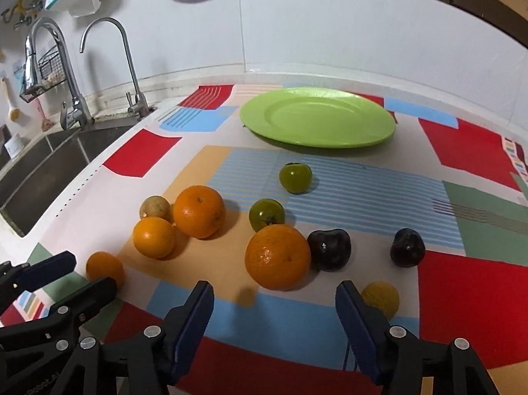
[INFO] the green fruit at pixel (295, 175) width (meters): 0.029
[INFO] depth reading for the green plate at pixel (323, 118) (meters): 0.317
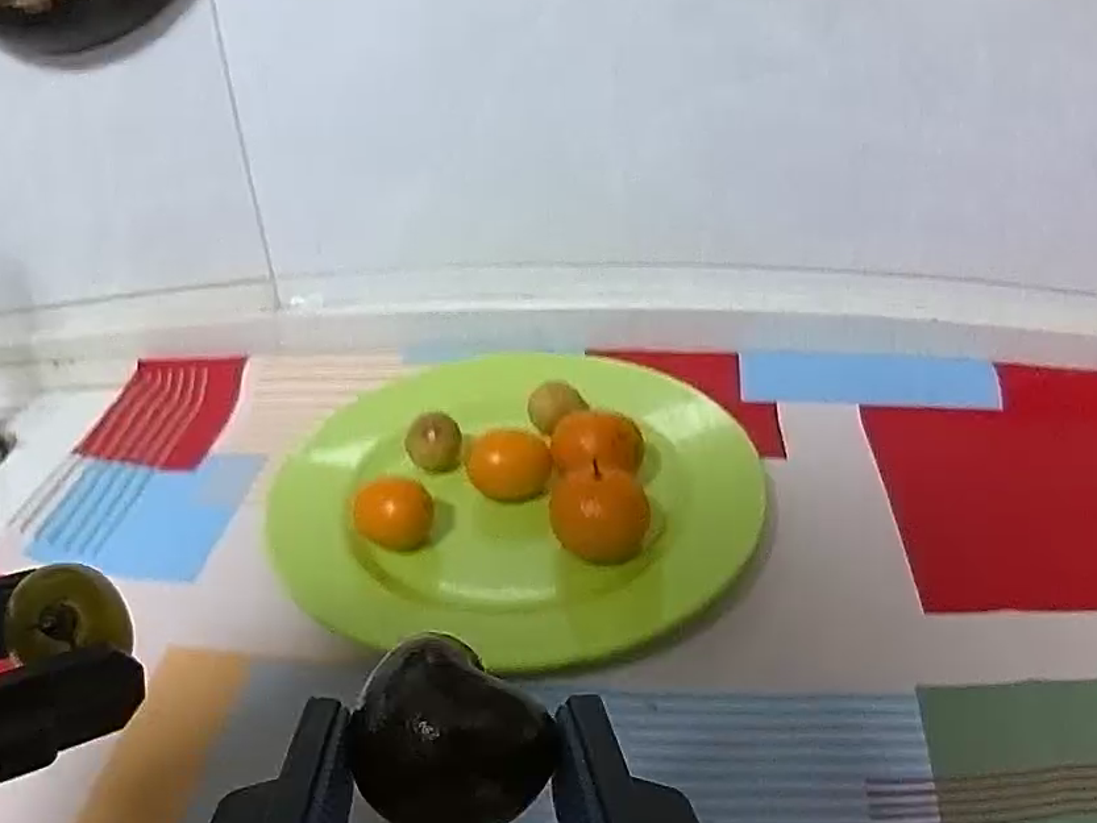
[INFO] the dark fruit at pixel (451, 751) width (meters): 0.029
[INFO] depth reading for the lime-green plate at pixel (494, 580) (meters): 0.327
